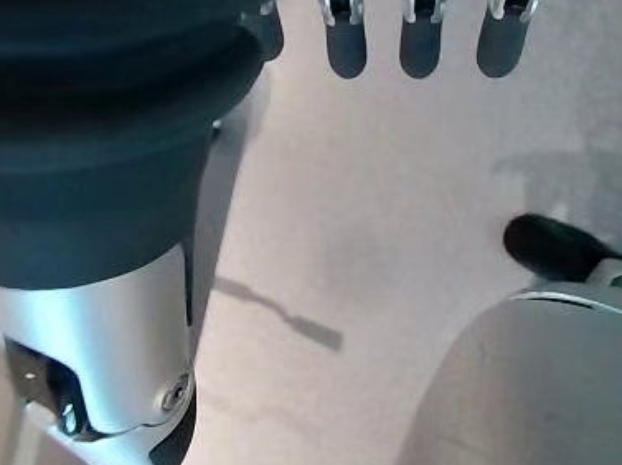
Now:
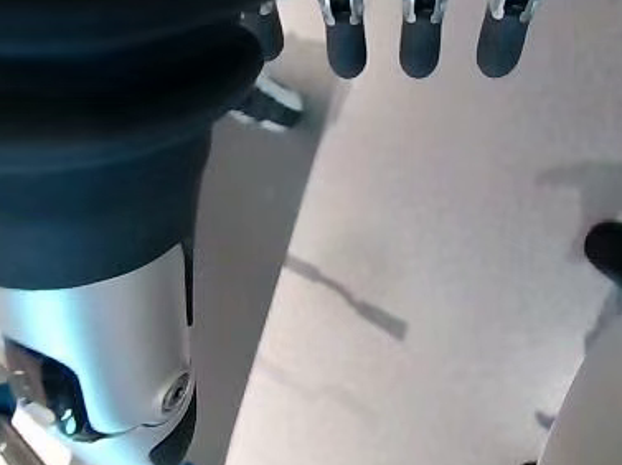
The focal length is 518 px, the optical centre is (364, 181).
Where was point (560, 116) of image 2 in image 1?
[471, 118]
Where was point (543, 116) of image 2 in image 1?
[456, 119]
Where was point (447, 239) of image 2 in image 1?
[376, 246]
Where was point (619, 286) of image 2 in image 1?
[538, 276]
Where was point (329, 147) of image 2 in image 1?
[251, 162]
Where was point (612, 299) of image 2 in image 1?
[532, 289]
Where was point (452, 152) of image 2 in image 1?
[374, 159]
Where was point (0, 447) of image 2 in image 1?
out of view
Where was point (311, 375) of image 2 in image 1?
[249, 397]
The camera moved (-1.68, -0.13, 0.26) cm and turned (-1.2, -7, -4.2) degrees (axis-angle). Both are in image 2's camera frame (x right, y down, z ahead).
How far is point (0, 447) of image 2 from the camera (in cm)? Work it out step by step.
Same point in image 1: out of view, so can't triangulate
Depth ≈ 49.8 cm
